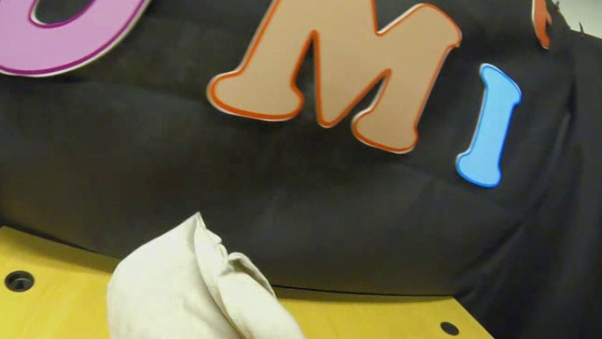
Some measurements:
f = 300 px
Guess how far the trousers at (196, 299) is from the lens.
13.8 centimetres
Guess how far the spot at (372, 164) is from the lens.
43.2 centimetres
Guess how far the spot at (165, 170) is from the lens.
34.4 centimetres
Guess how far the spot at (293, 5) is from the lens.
29.5 centimetres
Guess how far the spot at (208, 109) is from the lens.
32.8 centimetres
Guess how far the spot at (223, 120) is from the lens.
34.1 centimetres
